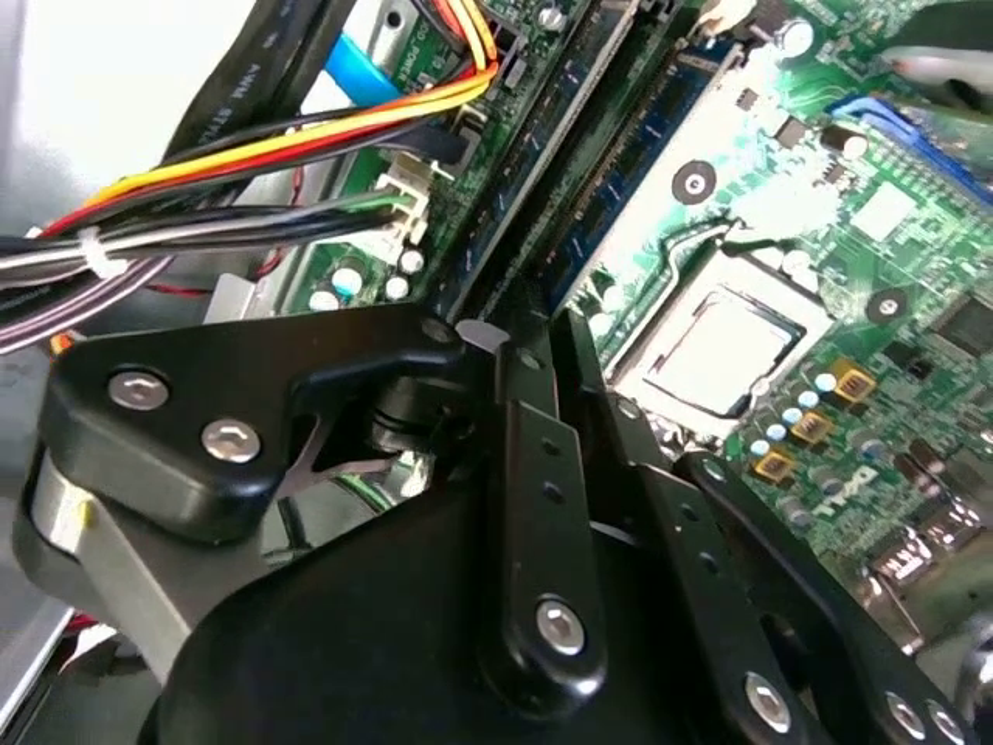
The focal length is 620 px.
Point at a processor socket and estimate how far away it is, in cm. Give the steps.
Location: (739, 325)
Edge pixels: (658, 413), (782, 276)
Span in pixels = √((782 − 658)² + (413 − 276)²) = 185 px
Actual span ≈ 5.4 cm
Depth = focal length × actual span ÷ span in pixels = 620 × 5.4 ÷ 185 = 18.1 cm
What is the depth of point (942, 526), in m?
0.227
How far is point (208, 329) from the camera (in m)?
0.088
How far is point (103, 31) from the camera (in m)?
0.155
